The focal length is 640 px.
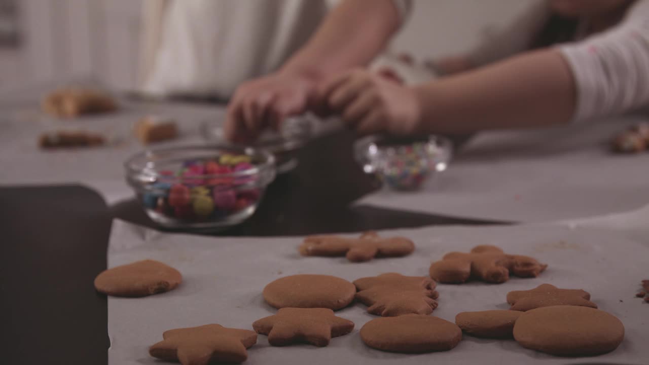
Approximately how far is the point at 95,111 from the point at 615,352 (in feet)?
4.93

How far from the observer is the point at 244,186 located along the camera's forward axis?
0.79 m

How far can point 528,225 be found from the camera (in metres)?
0.79

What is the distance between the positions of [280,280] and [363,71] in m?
0.67

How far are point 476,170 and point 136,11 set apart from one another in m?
3.13

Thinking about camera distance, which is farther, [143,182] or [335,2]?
[335,2]

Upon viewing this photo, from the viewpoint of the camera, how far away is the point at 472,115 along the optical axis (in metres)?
1.19

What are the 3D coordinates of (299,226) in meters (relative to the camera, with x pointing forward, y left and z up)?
(0.81, 0.03, -0.06)

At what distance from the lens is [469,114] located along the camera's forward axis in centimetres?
119

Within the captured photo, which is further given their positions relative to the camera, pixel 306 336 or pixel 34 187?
pixel 34 187

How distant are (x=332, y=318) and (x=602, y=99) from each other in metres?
0.87

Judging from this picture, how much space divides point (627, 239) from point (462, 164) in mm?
440

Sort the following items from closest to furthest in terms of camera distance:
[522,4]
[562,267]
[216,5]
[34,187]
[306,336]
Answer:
[306,336]
[562,267]
[34,187]
[522,4]
[216,5]

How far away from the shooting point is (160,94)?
2164 mm

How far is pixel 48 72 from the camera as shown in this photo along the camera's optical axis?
3.81 m

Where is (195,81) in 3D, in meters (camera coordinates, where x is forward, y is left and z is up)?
(2.22, 0.45, 0.35)

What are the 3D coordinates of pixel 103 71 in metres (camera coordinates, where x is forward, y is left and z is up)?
(3.86, 1.34, 0.67)

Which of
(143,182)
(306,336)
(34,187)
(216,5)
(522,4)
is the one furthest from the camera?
(216,5)

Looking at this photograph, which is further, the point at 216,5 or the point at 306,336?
the point at 216,5

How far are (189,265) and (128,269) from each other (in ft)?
0.24

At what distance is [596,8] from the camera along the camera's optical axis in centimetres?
142

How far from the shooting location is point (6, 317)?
1.79ft

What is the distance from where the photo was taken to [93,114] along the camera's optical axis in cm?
168
